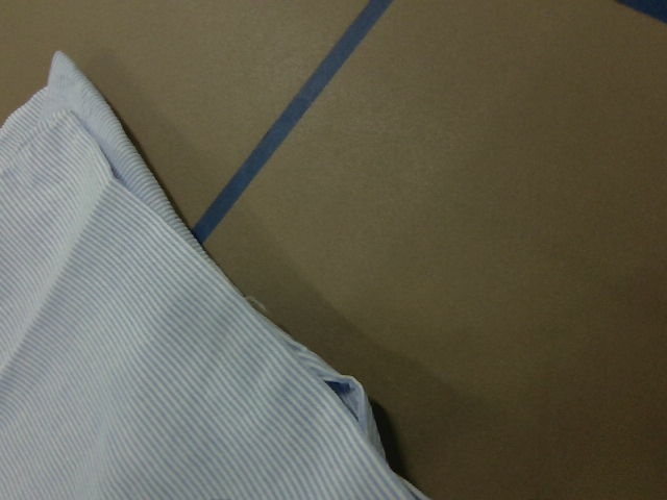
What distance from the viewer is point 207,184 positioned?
0.238 meters

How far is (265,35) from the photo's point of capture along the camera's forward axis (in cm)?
24.7

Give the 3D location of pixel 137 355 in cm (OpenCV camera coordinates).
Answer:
(-8.7, 4.7, 21.1)

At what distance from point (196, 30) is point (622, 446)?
0.273 meters

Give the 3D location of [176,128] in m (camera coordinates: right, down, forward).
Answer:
(-0.083, -0.063, 0.253)

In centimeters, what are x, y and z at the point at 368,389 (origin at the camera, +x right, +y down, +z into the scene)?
(1.3, 5.6, 19.0)

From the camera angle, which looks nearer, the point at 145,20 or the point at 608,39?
the point at 608,39

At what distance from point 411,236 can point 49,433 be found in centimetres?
19.3

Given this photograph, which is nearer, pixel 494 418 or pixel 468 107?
pixel 494 418

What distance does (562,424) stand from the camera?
0.546ft

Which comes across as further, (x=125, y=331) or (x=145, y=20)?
(x=145, y=20)

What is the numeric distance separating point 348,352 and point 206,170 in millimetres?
115

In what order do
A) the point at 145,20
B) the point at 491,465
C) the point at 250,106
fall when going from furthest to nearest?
the point at 145,20
the point at 250,106
the point at 491,465

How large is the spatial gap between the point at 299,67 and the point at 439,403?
16.7cm

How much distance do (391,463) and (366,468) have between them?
0.059 ft

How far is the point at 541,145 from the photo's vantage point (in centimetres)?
19.0

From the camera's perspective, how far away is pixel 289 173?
224 millimetres

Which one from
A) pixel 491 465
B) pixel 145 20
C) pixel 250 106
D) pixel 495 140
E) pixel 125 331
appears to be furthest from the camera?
pixel 145 20

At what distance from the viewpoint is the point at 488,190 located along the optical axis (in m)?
0.192

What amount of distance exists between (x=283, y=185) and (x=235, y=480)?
0.126 meters

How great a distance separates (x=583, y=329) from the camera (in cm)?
17.1

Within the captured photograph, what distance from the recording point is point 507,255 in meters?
0.185

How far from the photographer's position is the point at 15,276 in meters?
0.260
